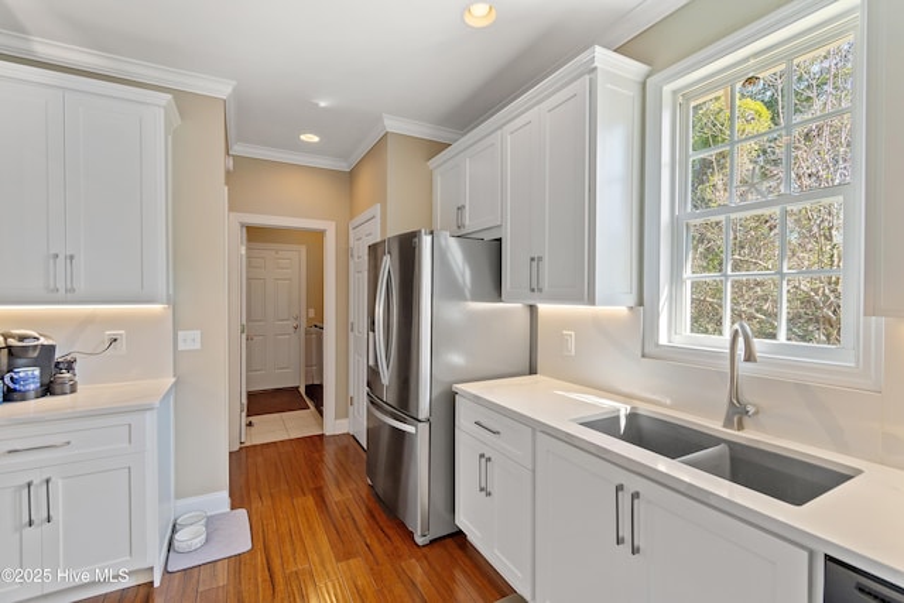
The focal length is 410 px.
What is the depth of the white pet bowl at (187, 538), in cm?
227.1
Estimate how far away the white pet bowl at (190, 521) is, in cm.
242.4
